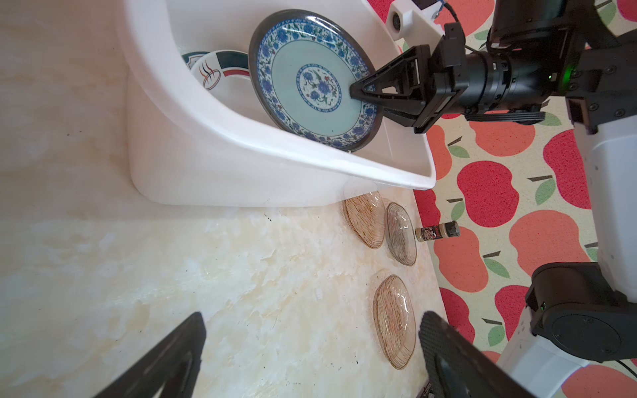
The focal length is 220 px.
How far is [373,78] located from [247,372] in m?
0.331

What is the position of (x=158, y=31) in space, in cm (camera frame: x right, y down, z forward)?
(-5.5, -5.4, 7.9)

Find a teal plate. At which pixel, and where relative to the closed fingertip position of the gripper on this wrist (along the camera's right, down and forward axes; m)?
(310, 79), offset (-0.003, -0.165, 0.142)

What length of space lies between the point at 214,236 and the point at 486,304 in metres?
0.782

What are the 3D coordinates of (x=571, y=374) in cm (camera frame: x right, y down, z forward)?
(32.4, 21.1, 28.0)

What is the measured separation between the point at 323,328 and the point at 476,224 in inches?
23.80

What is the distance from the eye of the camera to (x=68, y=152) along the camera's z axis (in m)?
0.185

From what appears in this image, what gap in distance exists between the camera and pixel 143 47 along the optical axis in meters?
0.075

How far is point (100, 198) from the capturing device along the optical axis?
19.1 cm

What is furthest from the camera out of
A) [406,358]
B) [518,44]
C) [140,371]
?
[406,358]

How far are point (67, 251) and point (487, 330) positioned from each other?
907mm

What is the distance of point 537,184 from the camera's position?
590 mm

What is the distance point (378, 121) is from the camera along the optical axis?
0.832 ft

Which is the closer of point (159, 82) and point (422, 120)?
point (159, 82)

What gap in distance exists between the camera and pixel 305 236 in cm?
34.6

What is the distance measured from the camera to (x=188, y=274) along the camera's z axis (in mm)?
222

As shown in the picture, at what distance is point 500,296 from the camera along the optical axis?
63.2cm

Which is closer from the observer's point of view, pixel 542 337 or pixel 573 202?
pixel 542 337
